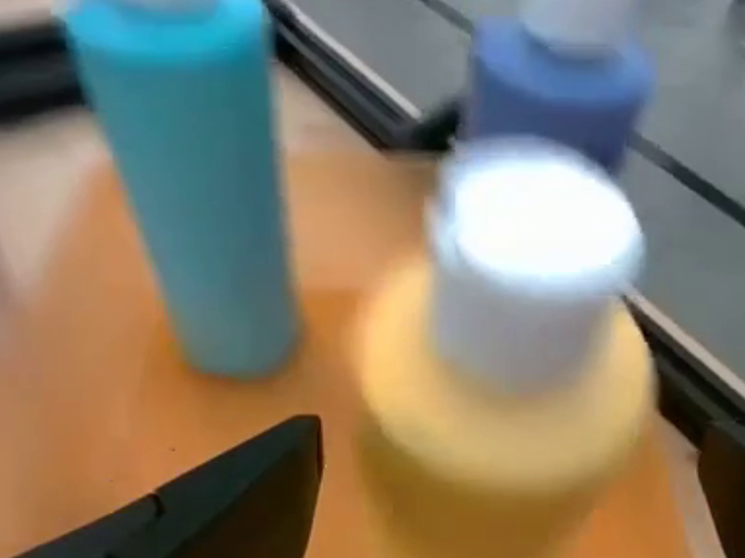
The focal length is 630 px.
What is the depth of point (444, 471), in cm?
9.4
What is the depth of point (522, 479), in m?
0.092
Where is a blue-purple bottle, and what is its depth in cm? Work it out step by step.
Pixel: (561, 61)
Endpoints: (473, 60), (653, 81)
Apparent span = sqrt((653 - 473)**2 + (81 - 60)**2) = 181 px
True span ~ 4.8 cm
Distance = focal length * true span / apparent span = 630 * 4.8 / 181 = 16.7 cm
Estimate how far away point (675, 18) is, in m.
2.594
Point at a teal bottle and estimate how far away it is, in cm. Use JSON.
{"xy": [172, 53], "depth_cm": 15.3}
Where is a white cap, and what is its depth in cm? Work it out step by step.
Pixel: (578, 16)
Endpoints: (522, 19), (635, 19)
Apparent span = 635 - 522 = 113 px
True span ~ 2.8 cm
Distance = focal length * true span / apparent span = 630 * 2.8 / 113 = 15.6 cm
